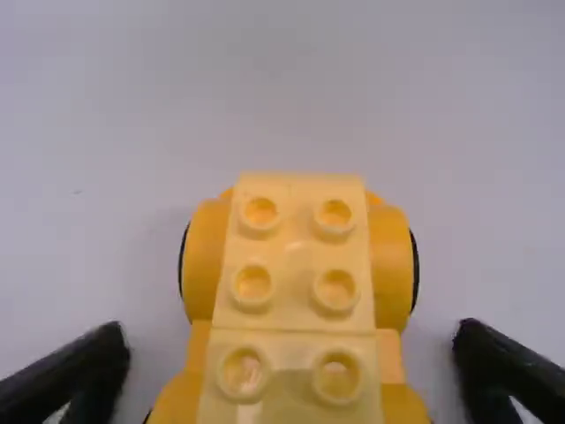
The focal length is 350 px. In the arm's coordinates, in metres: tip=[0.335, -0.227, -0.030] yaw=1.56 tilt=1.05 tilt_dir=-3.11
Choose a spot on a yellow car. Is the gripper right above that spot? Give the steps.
Yellow car: at (297, 291)
Where the gripper would land: (291, 340)
Error right in the picture ≈ 0.004 m
Error up in the picture ≈ 0.002 m
Picture right, in the arm's axes = (cos(yaw), sin(yaw)) = (cos(1.56), sin(1.56)) = (0.011, 1.000)
Picture up, in the arm's axes = (-sin(yaw), cos(yaw)) = (-1.000, 0.011)
Move = error right * picture right + error up * picture up = 0.004 * (0.011, 1.000) + 0.002 * (-1.000, 0.011) = (-0.002, 0.004) m
Target = tip + move = (0.335, -0.227) + (-0.002, 0.004) = (0.333, -0.223) m
Length of the move = sqrt((-0.002)^2 + 0.004^2) = 0.004 m
Lined up (within 0.02 m)? 0.004 < 0.02, so yes
